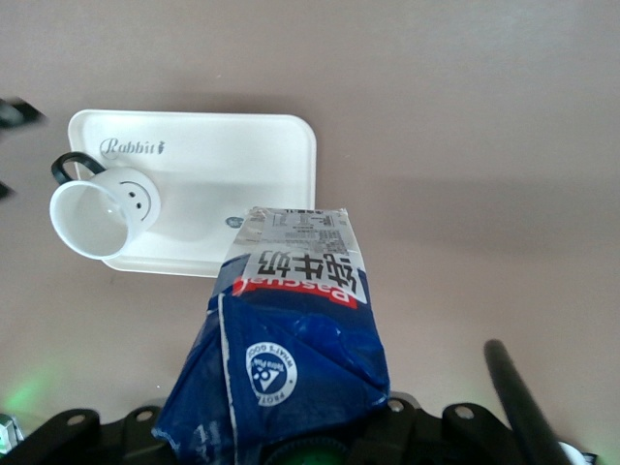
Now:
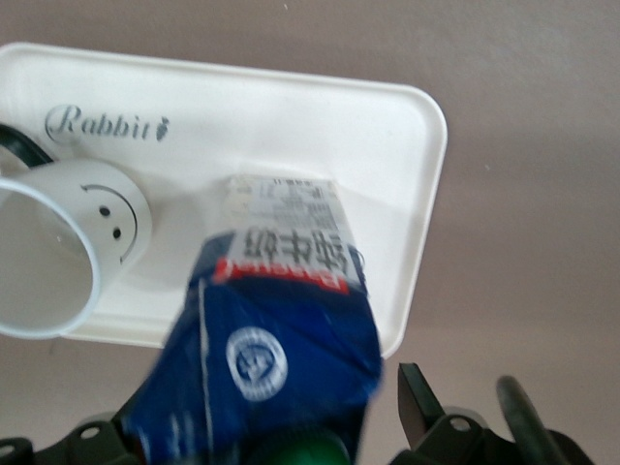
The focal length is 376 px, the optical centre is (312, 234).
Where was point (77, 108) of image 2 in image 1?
[116, 139]
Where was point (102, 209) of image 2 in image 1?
[130, 193]
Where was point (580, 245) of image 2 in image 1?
[416, 202]
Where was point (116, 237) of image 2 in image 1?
[139, 208]
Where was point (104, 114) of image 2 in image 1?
[130, 141]
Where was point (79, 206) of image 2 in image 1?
[120, 193]
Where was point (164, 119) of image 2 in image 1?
[161, 142]
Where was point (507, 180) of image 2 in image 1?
[361, 164]
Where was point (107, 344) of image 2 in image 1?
[142, 275]
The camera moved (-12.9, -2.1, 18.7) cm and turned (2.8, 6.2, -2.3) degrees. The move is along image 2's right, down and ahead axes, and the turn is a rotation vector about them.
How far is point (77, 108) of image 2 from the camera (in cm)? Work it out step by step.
Match in image 1: (116, 139)
Lens distortion: small
With the camera's turn undone = (116, 139) rotated by (-2.8, -6.2, 2.3) degrees = (68, 144)
Disparity in y = 144 - 108 = 36 px
Pixels from centre = 144 - 234 = -90 px
Depth = (focal length * move down - pixels from centre * move ahead) / disparity = (376 * (-2.1) - (-90) * 18.7) / 36 = (-789.6 - (-1683)) / 36 = 893.4 / 36 = 24.8 cm
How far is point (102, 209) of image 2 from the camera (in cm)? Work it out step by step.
Match in image 1: (130, 193)
Lens distortion: small
With the camera's turn undone = (130, 193) rotated by (-2.8, -6.2, 2.3) degrees = (79, 201)
Disparity in x = 79 - 102 = -23 px
Pixels from centre = 79 - 312 = -233 px
Depth = (focal length * move right - pixels from centre * move ahead) / disparity = (376 * (-12.9) - (-233) * 18.7) / (-23) = (-4850.4 - (-4357.1)) / (-23) = -493.3 / (-23) = 21.4 cm
